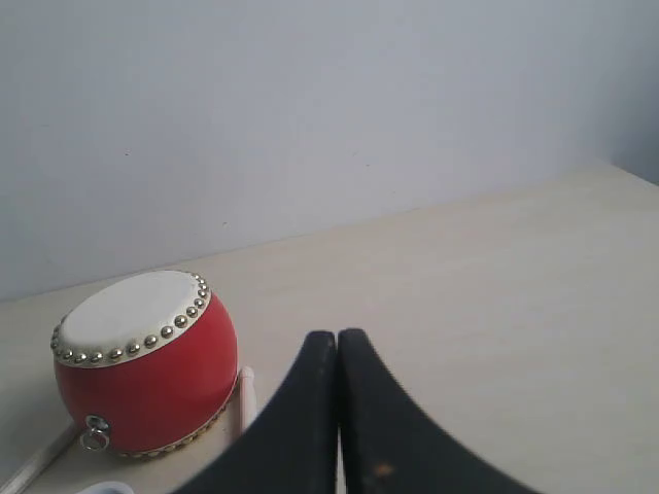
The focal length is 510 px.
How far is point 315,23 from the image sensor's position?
562 millimetres

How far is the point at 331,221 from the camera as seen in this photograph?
677 millimetres

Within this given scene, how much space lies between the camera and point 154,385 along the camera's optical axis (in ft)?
0.989

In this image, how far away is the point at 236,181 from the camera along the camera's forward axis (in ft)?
2.107

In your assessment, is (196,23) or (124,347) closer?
(124,347)

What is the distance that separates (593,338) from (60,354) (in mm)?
379

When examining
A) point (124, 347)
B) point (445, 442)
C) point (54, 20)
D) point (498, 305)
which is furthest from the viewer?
point (54, 20)

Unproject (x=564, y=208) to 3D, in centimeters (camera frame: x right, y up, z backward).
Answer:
(27.7, 2.2, -59.7)

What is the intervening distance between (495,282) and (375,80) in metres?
0.270

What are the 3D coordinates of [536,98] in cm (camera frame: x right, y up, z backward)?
(25.7, 15.8, -62.8)

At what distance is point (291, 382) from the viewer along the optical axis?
92 millimetres

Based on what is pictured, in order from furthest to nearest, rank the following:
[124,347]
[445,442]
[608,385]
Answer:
1. [608,385]
2. [124,347]
3. [445,442]

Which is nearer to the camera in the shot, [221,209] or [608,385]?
[608,385]

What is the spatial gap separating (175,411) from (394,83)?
1.430 feet

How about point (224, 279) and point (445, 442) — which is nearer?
point (445, 442)

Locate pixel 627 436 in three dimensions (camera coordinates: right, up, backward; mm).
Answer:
(188, -132, -322)

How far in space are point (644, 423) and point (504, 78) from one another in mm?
416

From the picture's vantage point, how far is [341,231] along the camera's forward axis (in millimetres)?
662

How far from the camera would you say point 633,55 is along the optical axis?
24.22 inches

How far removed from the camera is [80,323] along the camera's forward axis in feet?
0.991

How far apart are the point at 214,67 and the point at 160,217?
0.687ft

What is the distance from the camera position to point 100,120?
0.600 m

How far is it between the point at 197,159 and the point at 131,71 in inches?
4.74
